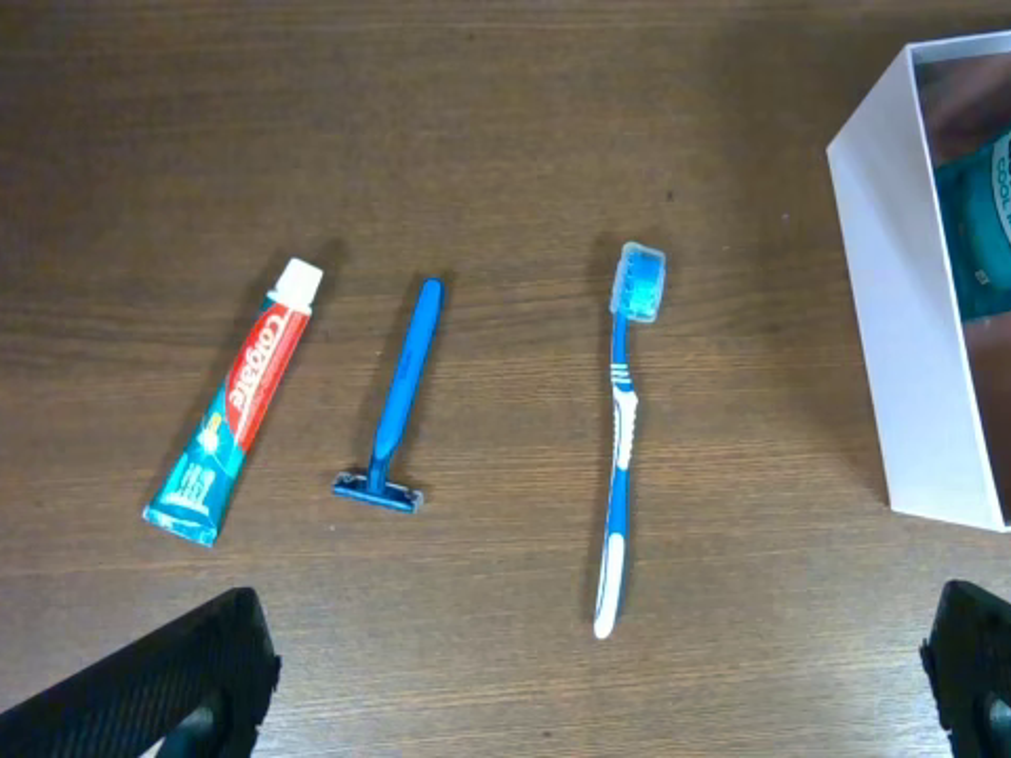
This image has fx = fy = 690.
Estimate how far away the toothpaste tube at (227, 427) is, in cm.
32.5
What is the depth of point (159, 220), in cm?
34.9
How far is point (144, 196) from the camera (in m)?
0.351
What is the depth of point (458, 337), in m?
0.344
